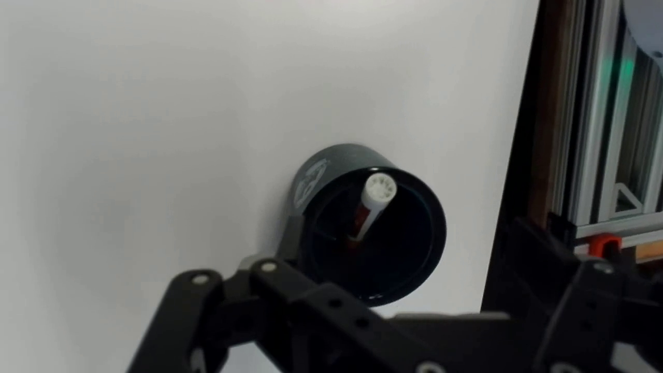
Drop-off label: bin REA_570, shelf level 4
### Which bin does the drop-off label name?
The label names bin REA_570.

### I want the one farther from the camera, the spot at pixel (29,322) or the cup at (440,228).
spot at pixel (29,322)

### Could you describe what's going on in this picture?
A dark cup holding a white-ended marker rests on a plain white surface, seen from above. Black gripper parts fill the bottom of the view. Metal framing and a bit of red and orange show beyond the surface on the right.

### What's the distance from my viewpoint to the metal rail at (595,130)? In centimetres, please. Just the number.
35.7

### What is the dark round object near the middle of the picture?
It is a dark cup or mug.

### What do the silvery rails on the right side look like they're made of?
They look like they're made of metal, probably aluminum.

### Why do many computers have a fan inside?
The fan moves air through the computer to keep its parts from overheating.

### Tell me the distance from the viewpoint to the marker at (370,205). In centimetres, please. Just the number.
24.1

### Estimate the distance from the camera to the spot at pixel (603,134). In centimetres, please. Just the number.
36.0

